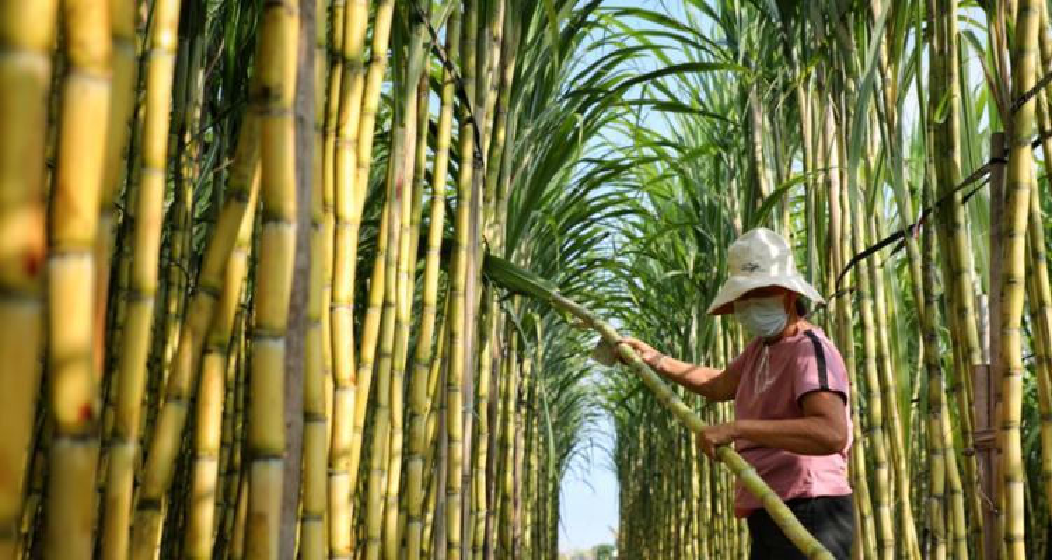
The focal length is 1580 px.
Question: How far does the white bucket hat lie from the point of view of this shot?
[A] 4.42 meters
[B] 2.55 meters
Answer: [A] 4.42 meters

Question: Estimate the distance that separates the white bucket hat at (759,269) and the shirt sleeve at (820,368).
[A] 0.41 meters
[B] 0.20 meters
Answer: [A] 0.41 meters

